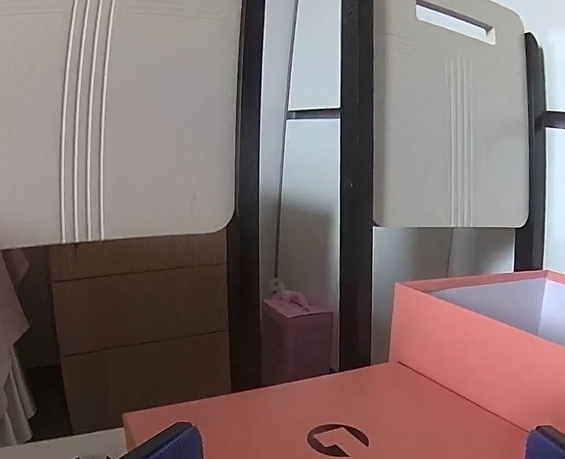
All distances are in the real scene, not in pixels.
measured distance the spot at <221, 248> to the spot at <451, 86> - 21.7 in
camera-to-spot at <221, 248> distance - 38.6 in
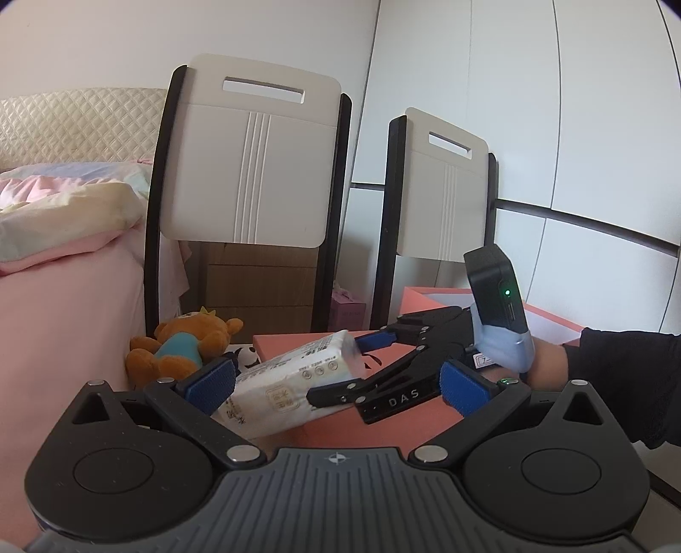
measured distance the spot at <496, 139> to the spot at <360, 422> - 31.6 in
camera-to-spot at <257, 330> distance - 42.0 in
